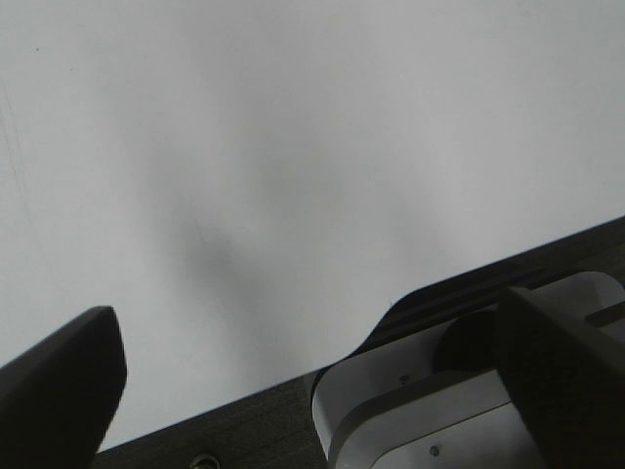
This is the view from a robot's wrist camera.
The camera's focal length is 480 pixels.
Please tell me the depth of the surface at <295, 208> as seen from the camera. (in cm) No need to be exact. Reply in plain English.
From the look of it, the surface at <295, 208> is 30 centimeters from the camera.
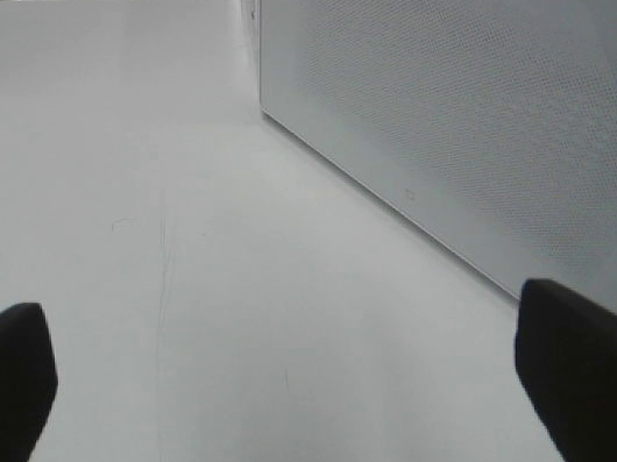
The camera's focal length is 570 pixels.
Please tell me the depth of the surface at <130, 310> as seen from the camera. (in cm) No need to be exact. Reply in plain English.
From the look of it, the surface at <130, 310> is 42 centimeters from the camera.
